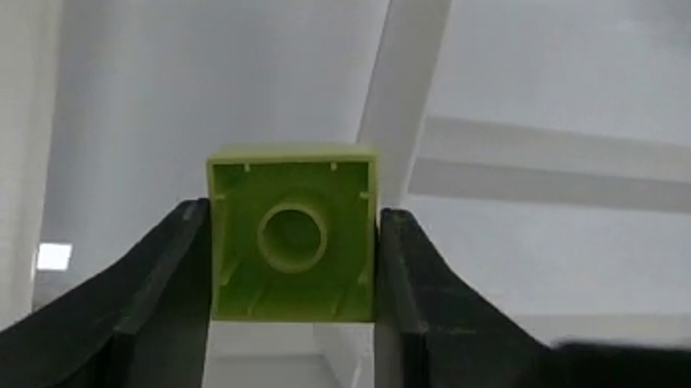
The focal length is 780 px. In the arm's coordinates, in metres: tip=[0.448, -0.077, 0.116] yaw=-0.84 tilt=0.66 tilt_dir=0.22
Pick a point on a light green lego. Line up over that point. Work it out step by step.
Light green lego: pixel (290, 234)
Spot straight below the gripper: (281, 224)
Error right in the picture: about 0.001 m
Error up in the picture: about -0.002 m
Picture right, in the arm's axes = (cos(yaw), sin(yaw)) = (cos(-0.84), sin(-0.84)) = (0.667, -0.745)
Picture up, in the arm's axes = (-sin(yaw), cos(yaw)) = (0.745, 0.667)
Move = error right * picture right + error up * picture up = 0.001 * (0.667, -0.745) + (-0.002) * (0.745, 0.667) = (-0.001, -0.002) m
Target = tip + move = (0.448, -0.077) + (-0.001, -0.002) = (0.447, -0.079) m
Distance to move = sqrt((-0.001)^2 + (-0.002)^2) = 0.002 m
Already lined up (within 0.02 m)? 0.002 < 0.02, so yes
